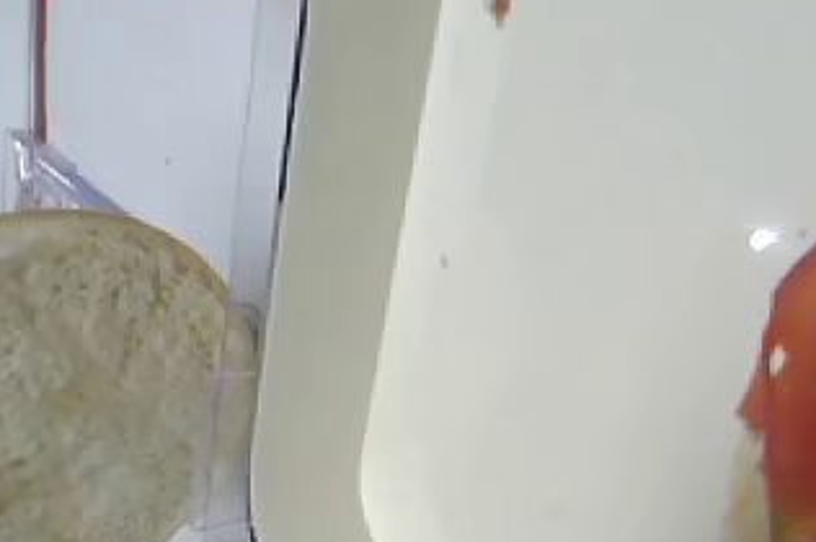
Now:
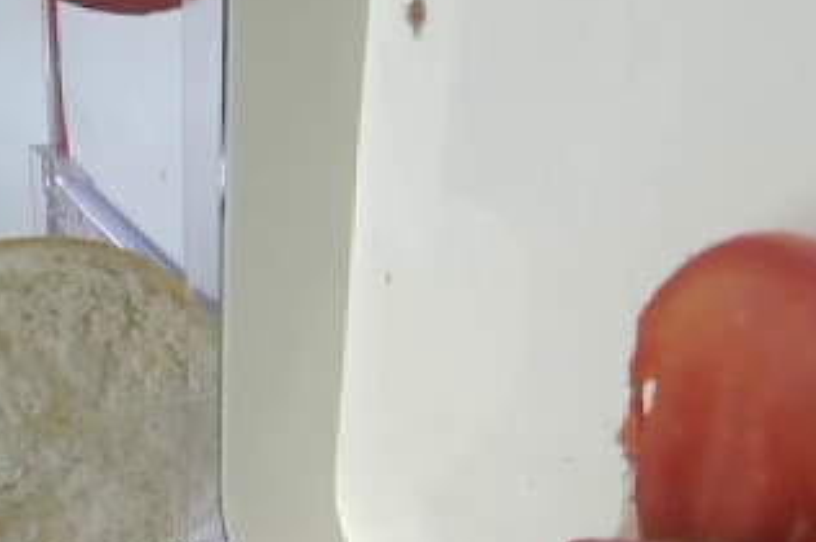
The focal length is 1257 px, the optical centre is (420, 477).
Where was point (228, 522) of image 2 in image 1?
[254, 500]
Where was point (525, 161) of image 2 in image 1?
[614, 145]
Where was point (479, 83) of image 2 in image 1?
[565, 71]
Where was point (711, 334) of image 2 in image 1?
out of view
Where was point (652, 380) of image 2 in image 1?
[781, 348]
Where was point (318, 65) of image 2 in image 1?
[388, 49]
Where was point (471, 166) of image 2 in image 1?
[550, 150]
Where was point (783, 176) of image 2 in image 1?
out of view
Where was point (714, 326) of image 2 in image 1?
out of view
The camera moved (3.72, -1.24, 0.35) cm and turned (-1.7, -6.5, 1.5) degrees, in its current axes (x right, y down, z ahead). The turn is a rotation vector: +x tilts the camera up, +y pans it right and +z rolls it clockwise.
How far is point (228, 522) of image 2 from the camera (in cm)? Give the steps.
Same point in image 1: (254, 500)
Lens distortion: small
Corrected for the turn = (254, 500) rotated by (1.7, 6.5, -1.5) degrees = (398, 465)
Parallax in x = 398 - 228 = 170 px
Pixels from centre = 398 - 420 = -22 px
Depth = (focal length · move right - pixels from centre · move ahead) / parallax = (1257 · 3.72 - (-22) · 0.35) / 170 = (4676.04 - (-7.7)) / 170 = 4683.74 / 170 = 27.6 cm
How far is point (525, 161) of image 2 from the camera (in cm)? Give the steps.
Same point in image 1: (614, 145)
Lens distortion: small
Corrected for the turn = (614, 145) rotated by (1.7, 6.5, -1.5) degrees = (756, 89)
Parallax in x = 756 - 525 = 231 px
Pixels from centre = 756 - 420 = 336 px
Depth = (focal length · move right - pixels from centre · move ahead) / parallax = (1257 · 3.72 - 336 · 0.35) / 231 = (4676.04 - 117.6) / 231 = 4558.44 / 231 = 19.7 cm
